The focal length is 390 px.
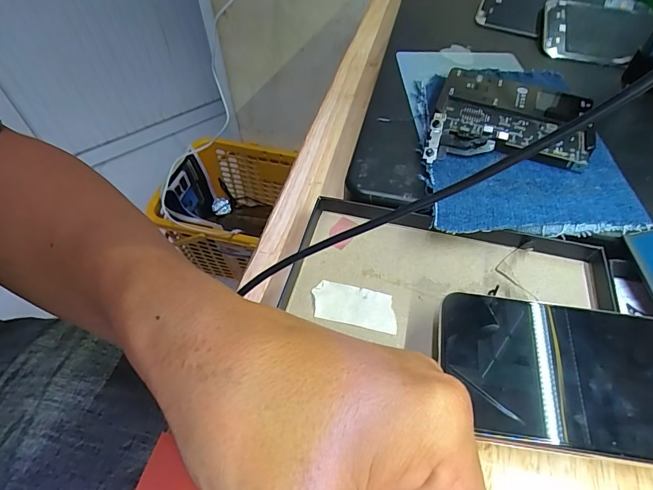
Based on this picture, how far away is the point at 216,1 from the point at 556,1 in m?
0.505

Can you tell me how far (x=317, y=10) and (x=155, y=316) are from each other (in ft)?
2.006

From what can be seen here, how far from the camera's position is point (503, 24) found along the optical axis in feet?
1.166

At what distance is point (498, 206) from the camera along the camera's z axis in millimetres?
224

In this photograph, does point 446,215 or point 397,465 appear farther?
point 446,215

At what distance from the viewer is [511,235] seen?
0.227 metres

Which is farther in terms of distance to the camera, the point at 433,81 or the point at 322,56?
the point at 322,56

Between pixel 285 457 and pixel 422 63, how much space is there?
31.8 centimetres

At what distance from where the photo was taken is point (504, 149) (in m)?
0.250

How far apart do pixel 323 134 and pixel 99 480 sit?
296mm

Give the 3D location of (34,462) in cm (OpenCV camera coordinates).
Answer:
(-20.4, 15.5, 29.3)

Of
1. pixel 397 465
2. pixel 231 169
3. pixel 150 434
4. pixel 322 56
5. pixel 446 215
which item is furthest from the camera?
pixel 231 169

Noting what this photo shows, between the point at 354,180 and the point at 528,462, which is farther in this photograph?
the point at 354,180

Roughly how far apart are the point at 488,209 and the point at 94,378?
0.307 m

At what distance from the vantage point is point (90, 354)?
1.058ft

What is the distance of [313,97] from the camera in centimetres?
70.7

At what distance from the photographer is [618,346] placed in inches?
6.62

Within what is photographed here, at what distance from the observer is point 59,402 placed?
0.303 m

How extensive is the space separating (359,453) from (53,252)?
152mm

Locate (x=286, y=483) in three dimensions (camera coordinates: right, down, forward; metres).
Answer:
(-0.010, 0.061, 0.100)

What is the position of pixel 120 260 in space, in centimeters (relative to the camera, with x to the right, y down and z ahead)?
(-7.3, 0.6, 14.8)

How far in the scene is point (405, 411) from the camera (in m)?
0.106

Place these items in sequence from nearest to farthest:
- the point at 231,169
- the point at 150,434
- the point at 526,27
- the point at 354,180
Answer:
the point at 354,180, the point at 150,434, the point at 526,27, the point at 231,169
